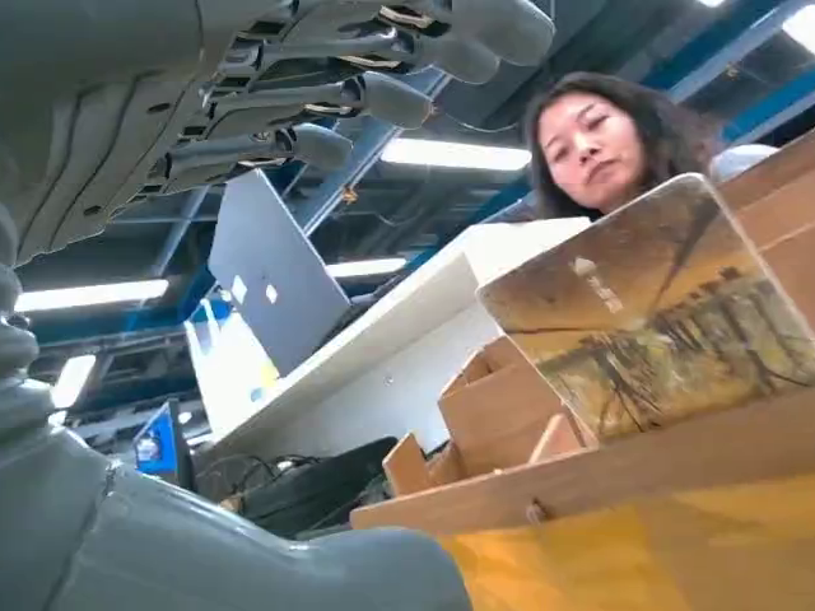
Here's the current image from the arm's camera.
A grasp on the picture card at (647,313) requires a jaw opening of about 0.052 m.
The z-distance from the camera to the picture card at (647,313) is 0.109 m.
